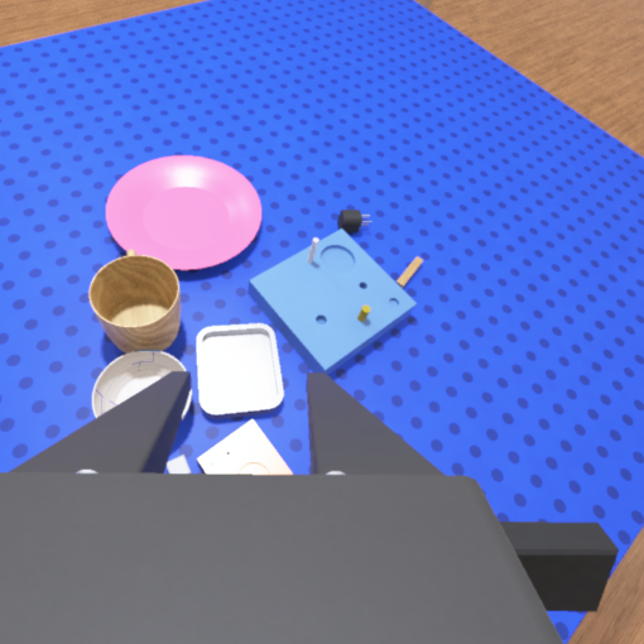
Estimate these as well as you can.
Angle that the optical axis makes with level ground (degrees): 59
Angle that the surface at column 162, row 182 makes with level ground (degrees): 22
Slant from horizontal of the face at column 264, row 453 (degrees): 0
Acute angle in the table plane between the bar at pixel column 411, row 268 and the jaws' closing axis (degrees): 52
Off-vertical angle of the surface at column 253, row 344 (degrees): 90
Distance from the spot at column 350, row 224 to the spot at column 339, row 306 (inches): 6
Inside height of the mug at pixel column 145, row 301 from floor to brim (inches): 3
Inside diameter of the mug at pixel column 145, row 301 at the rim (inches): 4
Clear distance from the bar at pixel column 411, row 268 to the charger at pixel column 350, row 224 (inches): 3
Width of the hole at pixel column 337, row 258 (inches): 2
